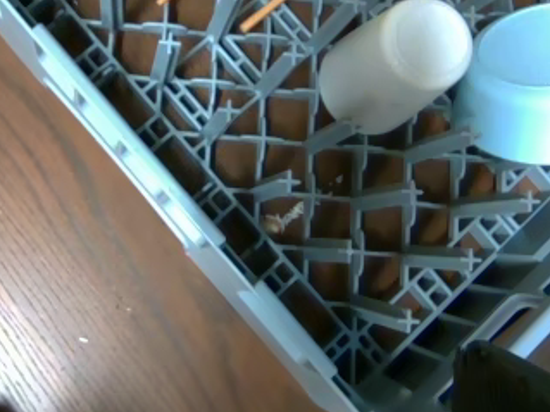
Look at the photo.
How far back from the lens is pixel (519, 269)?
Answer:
It's 16.8 inches away.
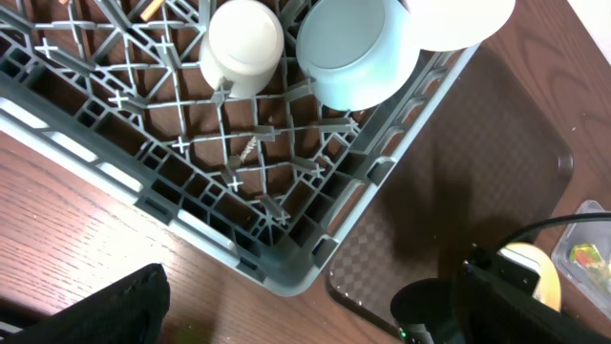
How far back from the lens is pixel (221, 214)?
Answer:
It's 13.4 inches away.
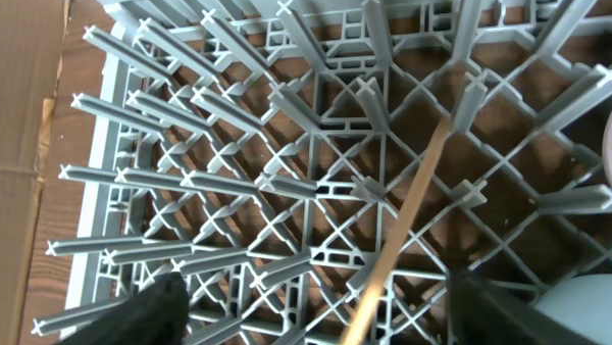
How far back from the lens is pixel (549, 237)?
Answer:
It's 8.2 inches away.
